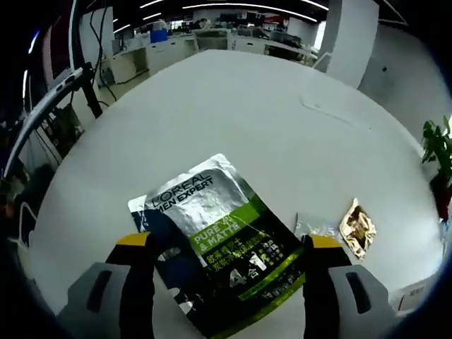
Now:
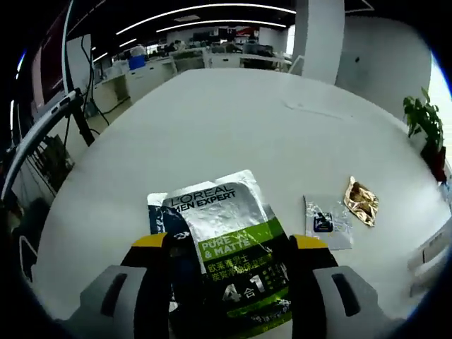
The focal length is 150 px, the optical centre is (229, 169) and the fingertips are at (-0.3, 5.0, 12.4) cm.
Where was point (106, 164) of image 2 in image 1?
[106, 144]
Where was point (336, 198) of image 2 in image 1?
[331, 223]
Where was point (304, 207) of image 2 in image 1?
[294, 226]
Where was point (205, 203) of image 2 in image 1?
[186, 196]
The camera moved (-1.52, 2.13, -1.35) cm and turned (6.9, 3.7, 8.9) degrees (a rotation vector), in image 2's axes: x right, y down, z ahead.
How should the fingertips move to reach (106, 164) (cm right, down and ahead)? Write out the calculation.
In image 1: (106, 144)
Lens distortion: too large to triangulate
Depth by eye ≈ 18.6 cm
Right of the camera ≈ -20.4 cm
Down from the camera ≈ -0.7 cm
Offset = (right, down, depth) - fingertips = (-20.4, -0.7, 18.6) - (-0.3, 5.0, 12.4) = (-20.1, -5.7, 6.2) cm
If I closed now, would that point be between the fingertips? no
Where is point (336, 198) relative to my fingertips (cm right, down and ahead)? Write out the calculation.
In image 1: (331, 223)
Lens distortion: large, but it has little effect on this depth
Without the rotation = (331, 223) rotated by (-6.9, -3.7, -8.9) degrees = (330, 225)
Disparity in y = 225 - 198 = 27 px
Pixels from centre = 225 - 169 = 56 px
Depth = (focal length · move down - pixels from centre · move ahead) / disparity = (150 · 2.13 - 56 · (-1.35)) / 27 = (319.5 - (-75.6)) / 27 = 395.1 / 27 = 14.6 cm
Right of the camera ≈ 13.1 cm
Down from the camera ≈ 3.6 cm
Offset = (right, down, depth) - fingertips = (13.1, 3.6, 14.6) - (-0.3, 5.0, 12.4) = (13.4, -1.4, 2.2) cm
If I closed now, would that point be between the fingertips? no
